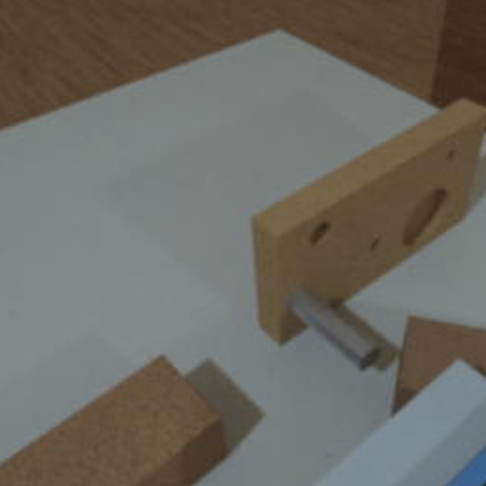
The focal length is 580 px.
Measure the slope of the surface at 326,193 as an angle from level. 1 degree.
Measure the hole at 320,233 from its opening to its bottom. 0.008 metres.
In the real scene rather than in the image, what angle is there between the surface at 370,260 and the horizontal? 90 degrees.
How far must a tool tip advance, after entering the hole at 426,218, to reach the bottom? 0.011 metres.
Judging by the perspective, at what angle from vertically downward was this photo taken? 47 degrees.
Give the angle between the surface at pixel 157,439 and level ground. 0 degrees.
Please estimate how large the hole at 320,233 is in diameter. 0.015 metres.
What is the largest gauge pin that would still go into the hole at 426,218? 0.046 metres.
